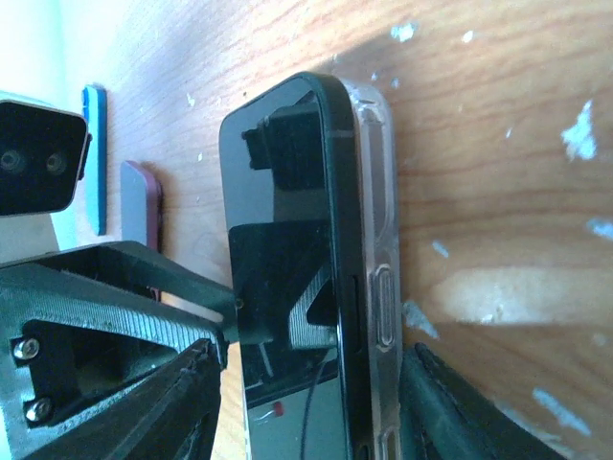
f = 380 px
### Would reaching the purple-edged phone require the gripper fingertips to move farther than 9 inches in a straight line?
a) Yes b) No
b

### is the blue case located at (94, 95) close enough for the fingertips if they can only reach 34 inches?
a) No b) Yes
b

